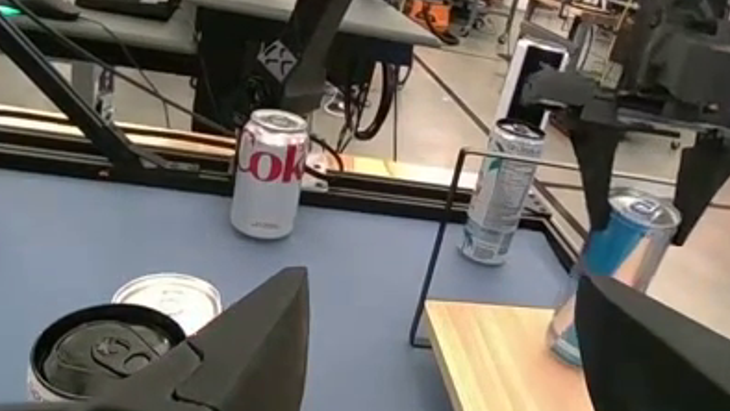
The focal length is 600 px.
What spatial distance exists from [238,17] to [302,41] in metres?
0.450

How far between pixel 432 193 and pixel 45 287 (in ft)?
1.506

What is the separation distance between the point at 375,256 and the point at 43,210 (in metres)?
0.330

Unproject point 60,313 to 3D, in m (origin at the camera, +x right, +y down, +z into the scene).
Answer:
(-0.233, 0.083, 0.472)

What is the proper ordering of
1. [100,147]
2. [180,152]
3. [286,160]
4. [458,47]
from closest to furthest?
[286,160] < [100,147] < [180,152] < [458,47]

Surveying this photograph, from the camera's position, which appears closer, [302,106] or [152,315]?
[152,315]

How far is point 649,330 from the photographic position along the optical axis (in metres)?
0.079

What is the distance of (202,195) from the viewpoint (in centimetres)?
68.9

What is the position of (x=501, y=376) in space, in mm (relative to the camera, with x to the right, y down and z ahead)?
(100, 125, 438)

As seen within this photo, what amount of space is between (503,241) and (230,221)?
296 mm

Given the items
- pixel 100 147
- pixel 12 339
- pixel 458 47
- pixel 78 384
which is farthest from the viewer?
pixel 458 47

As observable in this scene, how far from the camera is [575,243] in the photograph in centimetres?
73.2

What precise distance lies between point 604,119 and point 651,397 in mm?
339

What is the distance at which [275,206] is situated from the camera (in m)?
0.605

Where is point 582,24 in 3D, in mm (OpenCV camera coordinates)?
(1649, -1366, 4461)

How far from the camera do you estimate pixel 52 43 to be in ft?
3.078

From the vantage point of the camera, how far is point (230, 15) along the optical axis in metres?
1.019

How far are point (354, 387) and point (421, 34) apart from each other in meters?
0.847

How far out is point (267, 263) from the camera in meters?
0.592

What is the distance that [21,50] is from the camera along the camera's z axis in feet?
1.981

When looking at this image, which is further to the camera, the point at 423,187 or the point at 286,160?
the point at 423,187

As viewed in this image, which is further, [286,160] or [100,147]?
[100,147]

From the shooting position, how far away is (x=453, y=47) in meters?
4.803
